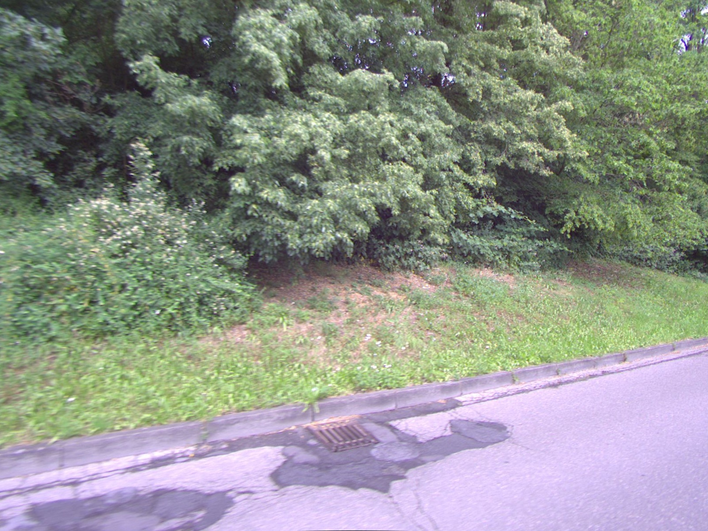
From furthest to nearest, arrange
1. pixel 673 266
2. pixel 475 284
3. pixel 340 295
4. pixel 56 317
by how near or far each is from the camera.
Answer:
1. pixel 673 266
2. pixel 475 284
3. pixel 340 295
4. pixel 56 317

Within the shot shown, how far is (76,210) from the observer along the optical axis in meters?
5.94

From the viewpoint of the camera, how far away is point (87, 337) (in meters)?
4.78

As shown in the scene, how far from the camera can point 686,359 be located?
304 inches

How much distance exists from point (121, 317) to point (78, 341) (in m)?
0.47

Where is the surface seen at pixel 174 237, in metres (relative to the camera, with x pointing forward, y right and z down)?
(5.68, -2.33, -0.35)

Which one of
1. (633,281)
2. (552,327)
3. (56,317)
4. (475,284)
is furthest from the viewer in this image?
(633,281)

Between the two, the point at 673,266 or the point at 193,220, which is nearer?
the point at 193,220

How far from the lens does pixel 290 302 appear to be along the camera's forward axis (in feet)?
21.6

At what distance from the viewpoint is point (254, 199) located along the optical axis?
19.3ft

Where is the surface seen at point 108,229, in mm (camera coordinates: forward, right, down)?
(5393, -3024, -429)

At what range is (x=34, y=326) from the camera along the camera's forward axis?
458 cm

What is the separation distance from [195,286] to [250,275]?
4.60ft

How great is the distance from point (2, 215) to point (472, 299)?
24.4 ft

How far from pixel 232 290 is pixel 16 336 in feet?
7.61

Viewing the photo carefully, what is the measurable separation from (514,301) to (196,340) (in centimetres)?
640

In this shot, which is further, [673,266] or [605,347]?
[673,266]

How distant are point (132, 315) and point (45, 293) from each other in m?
0.89

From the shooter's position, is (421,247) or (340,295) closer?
(340,295)

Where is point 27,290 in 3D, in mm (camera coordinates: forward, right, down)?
(4712, -3514, 259)

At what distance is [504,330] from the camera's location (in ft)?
24.8

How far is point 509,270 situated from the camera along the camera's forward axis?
442 inches

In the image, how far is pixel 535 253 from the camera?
12.5 metres
